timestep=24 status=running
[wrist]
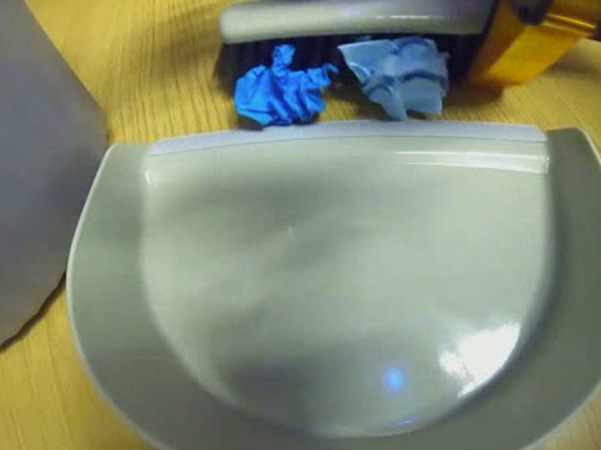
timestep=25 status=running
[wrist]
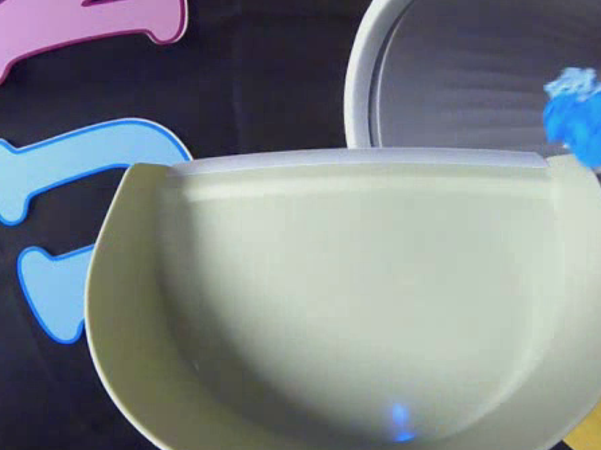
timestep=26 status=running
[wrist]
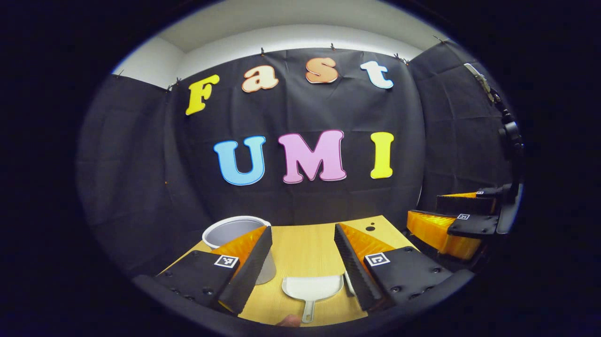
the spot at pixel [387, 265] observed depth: 0.052 metres
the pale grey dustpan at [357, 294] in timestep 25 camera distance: 0.141 metres
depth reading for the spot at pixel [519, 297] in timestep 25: 0.131 metres
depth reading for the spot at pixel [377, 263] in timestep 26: 0.057 metres
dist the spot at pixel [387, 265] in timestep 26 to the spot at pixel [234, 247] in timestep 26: 0.101 metres
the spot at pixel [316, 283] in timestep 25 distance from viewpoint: 0.145 metres
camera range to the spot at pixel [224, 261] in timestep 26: 0.062 metres
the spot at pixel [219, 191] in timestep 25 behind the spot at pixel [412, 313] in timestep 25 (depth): 0.025 metres
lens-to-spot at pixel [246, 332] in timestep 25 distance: 0.144 metres
